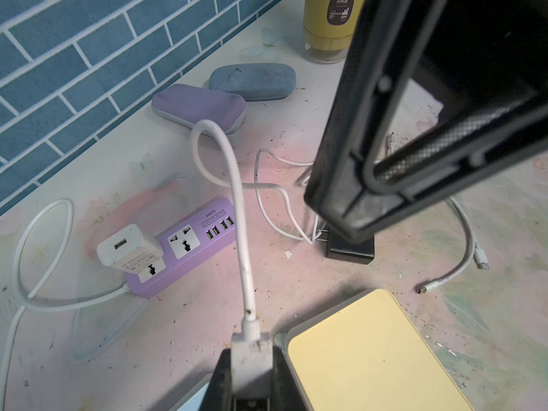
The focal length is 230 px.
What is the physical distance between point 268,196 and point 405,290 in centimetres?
20.5

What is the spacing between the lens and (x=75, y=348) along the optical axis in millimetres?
246

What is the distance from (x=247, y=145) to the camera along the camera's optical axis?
0.389 m

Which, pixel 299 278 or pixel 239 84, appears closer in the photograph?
pixel 299 278

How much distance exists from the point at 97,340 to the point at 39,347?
0.075 metres

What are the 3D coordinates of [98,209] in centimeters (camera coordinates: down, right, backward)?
(0.6, -27.4, -33.3)

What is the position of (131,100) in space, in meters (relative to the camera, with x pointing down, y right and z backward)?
(-0.186, -0.271, -0.422)

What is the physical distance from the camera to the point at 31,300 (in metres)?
0.268

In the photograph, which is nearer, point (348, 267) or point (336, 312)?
point (336, 312)

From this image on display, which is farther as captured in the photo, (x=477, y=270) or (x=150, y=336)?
(x=477, y=270)

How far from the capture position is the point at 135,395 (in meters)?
0.227

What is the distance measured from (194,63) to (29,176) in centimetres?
36.3

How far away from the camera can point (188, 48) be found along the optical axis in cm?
46.5

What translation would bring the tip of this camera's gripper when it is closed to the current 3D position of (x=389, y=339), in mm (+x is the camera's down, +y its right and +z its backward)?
(67, 122, -140)

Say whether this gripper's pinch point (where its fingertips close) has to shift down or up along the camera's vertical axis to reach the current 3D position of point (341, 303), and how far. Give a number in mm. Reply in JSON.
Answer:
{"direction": "down", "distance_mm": 50}

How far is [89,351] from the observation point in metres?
0.245

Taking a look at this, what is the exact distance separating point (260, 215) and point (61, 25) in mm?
366

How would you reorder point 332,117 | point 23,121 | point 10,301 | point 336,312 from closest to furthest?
point 332,117 → point 336,312 → point 10,301 → point 23,121

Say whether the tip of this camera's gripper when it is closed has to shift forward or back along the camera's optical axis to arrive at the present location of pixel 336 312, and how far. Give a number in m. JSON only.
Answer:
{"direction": "forward", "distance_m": 0.151}

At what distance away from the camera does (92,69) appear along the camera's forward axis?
351 millimetres

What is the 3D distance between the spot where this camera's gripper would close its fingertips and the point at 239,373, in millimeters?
17

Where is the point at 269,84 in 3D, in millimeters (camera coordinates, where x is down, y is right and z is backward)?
(-196, -10, -414)

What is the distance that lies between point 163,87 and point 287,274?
1.397ft

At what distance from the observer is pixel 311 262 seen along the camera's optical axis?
0.979 ft

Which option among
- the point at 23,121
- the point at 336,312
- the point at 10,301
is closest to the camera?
the point at 336,312

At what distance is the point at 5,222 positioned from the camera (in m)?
0.321

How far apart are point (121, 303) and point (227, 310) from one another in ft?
0.457
